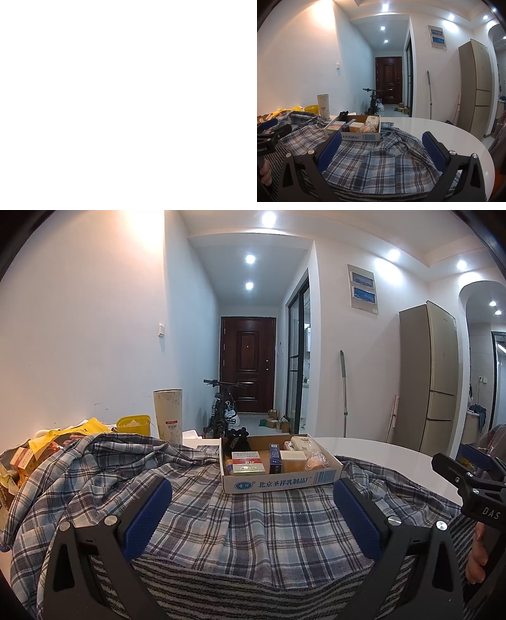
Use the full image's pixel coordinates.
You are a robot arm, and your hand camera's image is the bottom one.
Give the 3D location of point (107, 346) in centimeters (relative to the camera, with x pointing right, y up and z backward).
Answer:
(-66.4, 35.2, -65.6)

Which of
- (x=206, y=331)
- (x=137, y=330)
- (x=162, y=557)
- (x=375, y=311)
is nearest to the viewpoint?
(x=162, y=557)

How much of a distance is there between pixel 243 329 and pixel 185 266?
2640 millimetres

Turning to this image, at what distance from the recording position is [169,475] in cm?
36.5

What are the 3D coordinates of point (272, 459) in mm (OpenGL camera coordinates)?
(36, -68, -352)

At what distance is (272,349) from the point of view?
399.3cm

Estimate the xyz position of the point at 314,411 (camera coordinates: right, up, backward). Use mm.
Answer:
(550, 104, -1685)

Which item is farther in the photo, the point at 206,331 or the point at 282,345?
the point at 282,345

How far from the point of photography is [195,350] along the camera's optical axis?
215.1 cm

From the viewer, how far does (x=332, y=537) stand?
22.0 centimetres

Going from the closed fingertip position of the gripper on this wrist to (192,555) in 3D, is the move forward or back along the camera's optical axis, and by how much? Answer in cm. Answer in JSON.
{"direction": "forward", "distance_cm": 5.8}

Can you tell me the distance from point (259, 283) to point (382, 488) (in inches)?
130.14

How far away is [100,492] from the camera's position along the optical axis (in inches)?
9.84

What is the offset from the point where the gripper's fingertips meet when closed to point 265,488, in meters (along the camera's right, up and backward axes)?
(0.023, -0.082, -0.201)

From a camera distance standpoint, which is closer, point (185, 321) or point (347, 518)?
point (347, 518)

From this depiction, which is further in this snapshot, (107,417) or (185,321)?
(185,321)

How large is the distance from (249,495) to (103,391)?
31.37 inches

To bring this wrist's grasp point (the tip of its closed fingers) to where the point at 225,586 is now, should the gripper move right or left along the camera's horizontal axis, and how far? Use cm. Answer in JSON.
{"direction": "left", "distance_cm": 2.3}

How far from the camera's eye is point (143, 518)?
0.073m

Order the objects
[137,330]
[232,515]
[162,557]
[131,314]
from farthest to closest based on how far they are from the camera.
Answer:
[137,330], [131,314], [232,515], [162,557]

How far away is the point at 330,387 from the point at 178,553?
5.315ft

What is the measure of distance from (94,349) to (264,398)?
3.798m

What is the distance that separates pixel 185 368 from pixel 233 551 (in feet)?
6.308

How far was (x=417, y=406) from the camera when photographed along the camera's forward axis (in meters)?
1.283

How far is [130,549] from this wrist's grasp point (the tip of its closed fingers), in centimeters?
9.2

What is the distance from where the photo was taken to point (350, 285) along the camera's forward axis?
1296mm

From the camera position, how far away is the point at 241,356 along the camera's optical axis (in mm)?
4021
